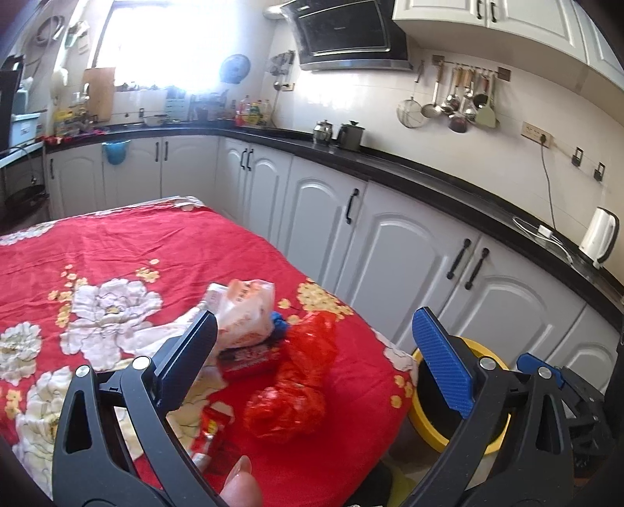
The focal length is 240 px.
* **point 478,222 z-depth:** 20 inches
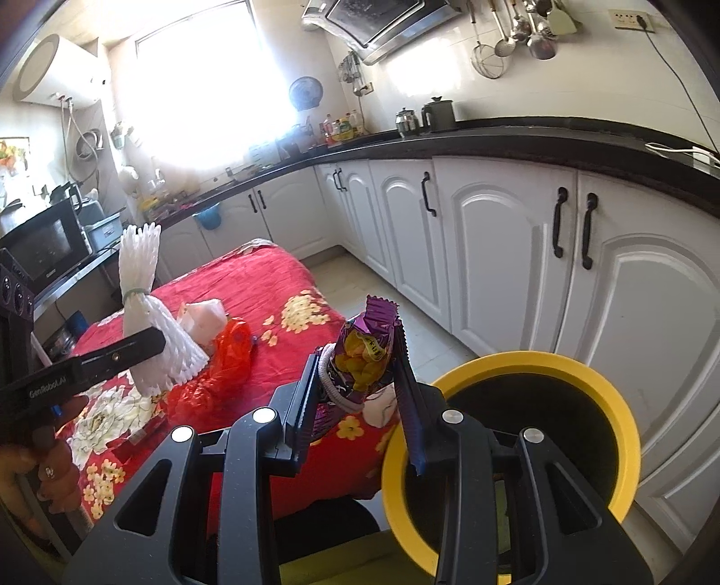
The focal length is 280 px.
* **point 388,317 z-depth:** 4 inches
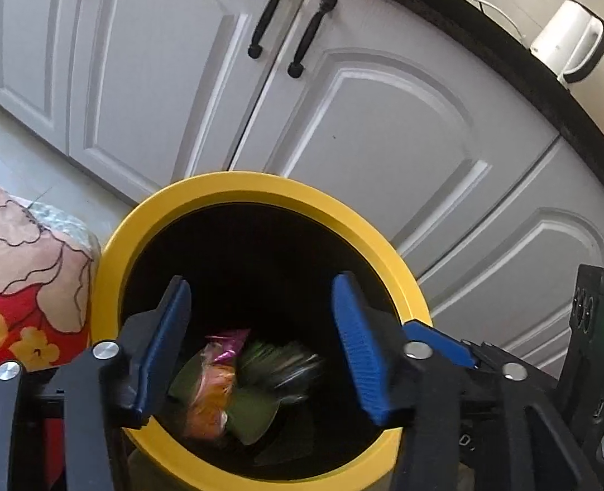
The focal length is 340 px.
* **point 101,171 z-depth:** 27 inches
